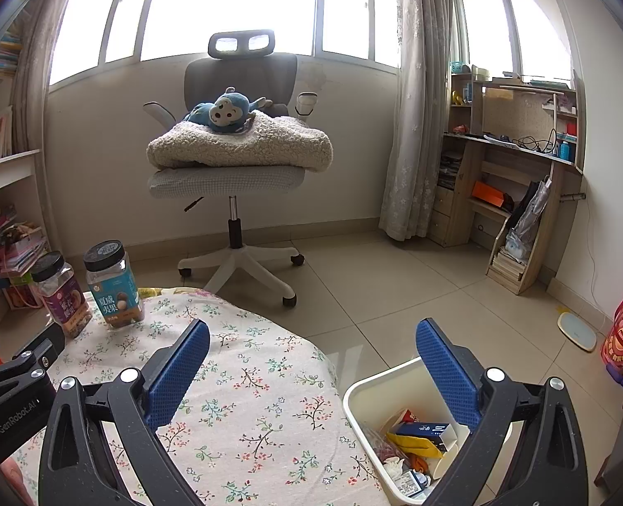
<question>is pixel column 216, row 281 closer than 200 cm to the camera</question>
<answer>Yes</answer>
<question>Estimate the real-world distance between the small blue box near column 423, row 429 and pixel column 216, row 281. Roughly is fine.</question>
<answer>About 80 cm</answer>
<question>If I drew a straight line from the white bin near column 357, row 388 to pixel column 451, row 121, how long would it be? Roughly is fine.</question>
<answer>About 187 cm</answer>
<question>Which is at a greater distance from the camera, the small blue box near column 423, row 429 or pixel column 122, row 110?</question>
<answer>Pixel column 122, row 110</answer>
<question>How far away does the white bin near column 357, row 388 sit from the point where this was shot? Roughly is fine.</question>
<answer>About 34 cm</answer>
